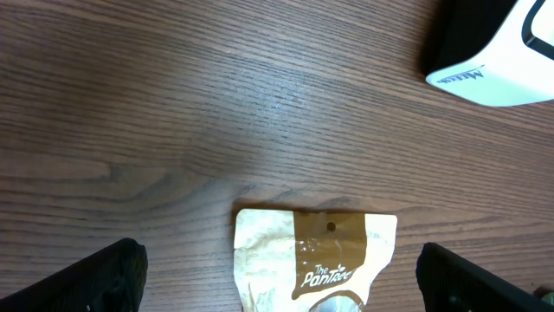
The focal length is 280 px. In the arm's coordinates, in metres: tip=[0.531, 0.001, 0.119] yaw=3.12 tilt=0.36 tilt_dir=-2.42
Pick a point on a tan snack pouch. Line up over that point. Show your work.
Tan snack pouch: pixel (312, 256)
Where the gripper would land: (232, 167)
Gap right in the image ≈ 0.053 m
Gap up in the image ≈ -0.063 m
Image right, in the arm's axes = (cos(yaw), sin(yaw)) = (cos(3.12), sin(3.12)) = (-1.000, 0.022)
Image up, in the arm's axes = (-sin(yaw), cos(yaw)) = (-0.022, -1.000)
Move = gap right × image right + gap up × image up = 0.053 × (-1.000, 0.022) + (-0.063) × (-0.022, -1.000) = (-0.052, 0.064) m
Target = tip + move = (0.531, 0.001) + (-0.052, 0.064) = (0.479, 0.065) m
Distance to move = √((-0.052)² + 0.064²) = 0.082 m
Already lined up (within 0.02 m)? 0.082 ≥ 0.02, so no
